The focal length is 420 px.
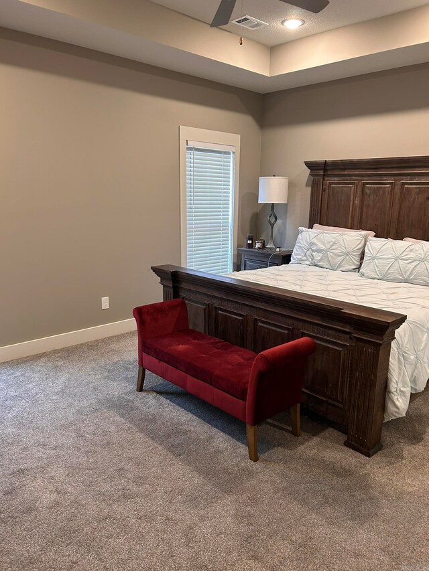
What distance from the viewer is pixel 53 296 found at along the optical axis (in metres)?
3.93

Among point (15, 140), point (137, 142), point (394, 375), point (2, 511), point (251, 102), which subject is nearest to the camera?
point (2, 511)

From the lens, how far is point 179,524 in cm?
191

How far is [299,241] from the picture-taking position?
4473mm

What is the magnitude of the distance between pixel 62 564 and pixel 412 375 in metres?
2.04

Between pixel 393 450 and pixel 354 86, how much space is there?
146 inches

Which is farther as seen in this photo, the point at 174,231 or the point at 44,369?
the point at 174,231

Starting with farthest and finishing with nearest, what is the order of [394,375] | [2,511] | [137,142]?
[137,142], [394,375], [2,511]

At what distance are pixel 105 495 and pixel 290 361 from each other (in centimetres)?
116

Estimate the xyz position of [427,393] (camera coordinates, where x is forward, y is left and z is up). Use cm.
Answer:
(320, -161, -82)

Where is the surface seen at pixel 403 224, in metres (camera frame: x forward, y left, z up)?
(4.21, -1.88, 0.61)

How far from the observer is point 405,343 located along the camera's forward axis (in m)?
2.45

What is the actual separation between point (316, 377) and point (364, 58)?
10.00ft

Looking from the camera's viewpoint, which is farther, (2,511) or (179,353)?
(179,353)

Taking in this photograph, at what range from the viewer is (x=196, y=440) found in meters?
2.57

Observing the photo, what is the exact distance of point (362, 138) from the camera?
4.52 meters

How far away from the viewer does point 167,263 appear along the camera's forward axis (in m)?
4.75

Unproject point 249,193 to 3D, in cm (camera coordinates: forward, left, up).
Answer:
(550, -46, 120)

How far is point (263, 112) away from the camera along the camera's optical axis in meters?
5.41

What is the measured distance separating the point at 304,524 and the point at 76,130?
3.56 metres

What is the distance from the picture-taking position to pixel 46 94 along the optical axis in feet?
11.9

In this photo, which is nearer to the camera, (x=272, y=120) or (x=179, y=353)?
(x=179, y=353)

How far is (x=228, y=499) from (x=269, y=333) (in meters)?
1.12
